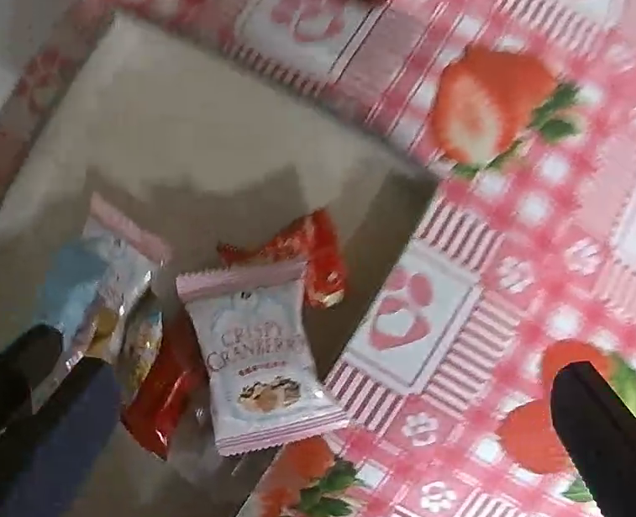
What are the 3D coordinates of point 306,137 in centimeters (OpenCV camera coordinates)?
(-0.7, -6.6, 27.8)

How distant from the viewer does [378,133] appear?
277 mm

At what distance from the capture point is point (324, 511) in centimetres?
26.5

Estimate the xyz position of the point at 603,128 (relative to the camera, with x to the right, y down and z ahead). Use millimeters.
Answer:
(165, -73, 262)

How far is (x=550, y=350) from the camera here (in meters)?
0.258

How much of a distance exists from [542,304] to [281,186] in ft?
0.506

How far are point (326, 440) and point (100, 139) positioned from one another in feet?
0.703

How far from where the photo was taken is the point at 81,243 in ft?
0.902

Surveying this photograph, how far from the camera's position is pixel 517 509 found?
25.3 centimetres

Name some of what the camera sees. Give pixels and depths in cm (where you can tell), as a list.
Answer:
- Crispy Cranberry packet [265,362]
- tablecloth [580,228]: 26.0 cm

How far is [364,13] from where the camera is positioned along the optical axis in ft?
0.924

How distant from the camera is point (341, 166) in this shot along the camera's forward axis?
277 mm

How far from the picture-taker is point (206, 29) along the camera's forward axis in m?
0.292

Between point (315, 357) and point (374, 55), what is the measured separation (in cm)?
17.1

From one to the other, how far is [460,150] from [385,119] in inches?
1.77
